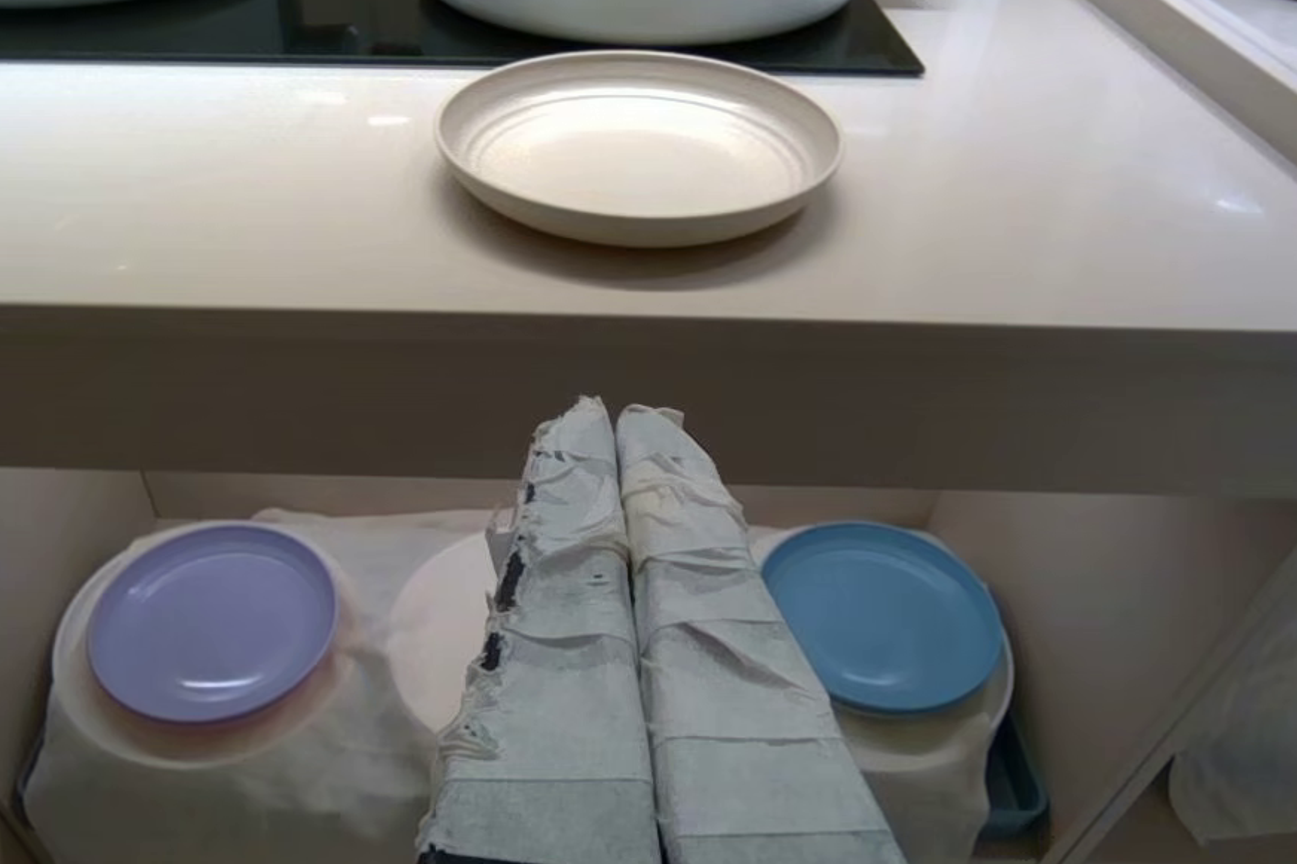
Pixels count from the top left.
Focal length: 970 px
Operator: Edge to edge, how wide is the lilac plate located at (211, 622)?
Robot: 20.3 cm
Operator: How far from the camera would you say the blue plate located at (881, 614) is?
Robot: 82.2 cm
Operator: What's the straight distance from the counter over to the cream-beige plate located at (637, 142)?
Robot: 31.5 cm
